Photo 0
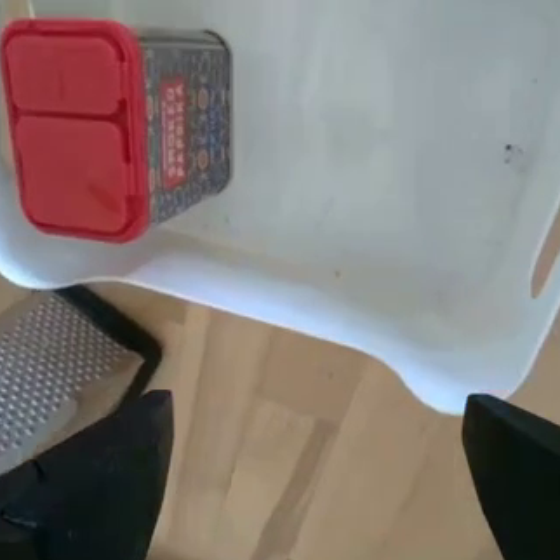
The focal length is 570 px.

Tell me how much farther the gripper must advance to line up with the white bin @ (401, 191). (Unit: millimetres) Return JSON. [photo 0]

{"estimate_mm": 143}

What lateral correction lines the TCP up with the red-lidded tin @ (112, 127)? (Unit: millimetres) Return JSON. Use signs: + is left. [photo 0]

{"left_mm": 56}

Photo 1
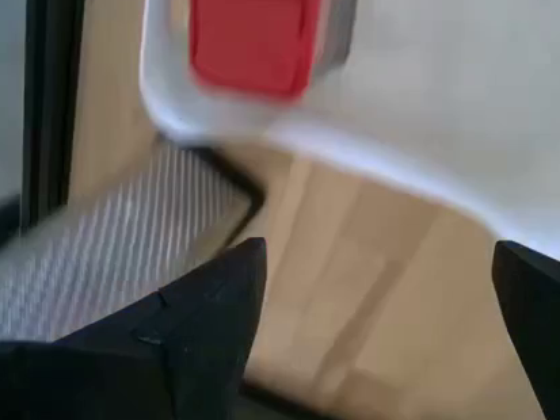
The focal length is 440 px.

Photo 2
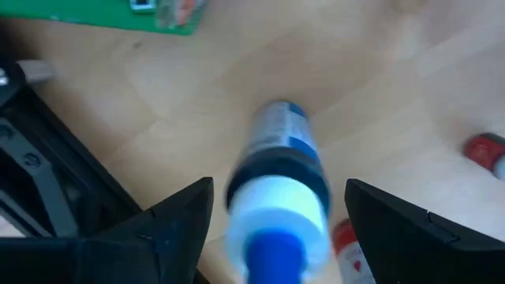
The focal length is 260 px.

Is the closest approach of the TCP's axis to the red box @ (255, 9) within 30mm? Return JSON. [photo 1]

{"estimate": false}

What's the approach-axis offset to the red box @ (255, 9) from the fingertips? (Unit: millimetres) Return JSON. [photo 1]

{"estimate_mm": 68}

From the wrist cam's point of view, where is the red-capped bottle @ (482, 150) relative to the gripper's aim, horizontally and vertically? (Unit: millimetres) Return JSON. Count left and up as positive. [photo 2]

{"left_mm": -111, "up_mm": 7}

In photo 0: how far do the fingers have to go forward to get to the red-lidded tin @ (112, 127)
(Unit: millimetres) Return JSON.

{"estimate_mm": 81}

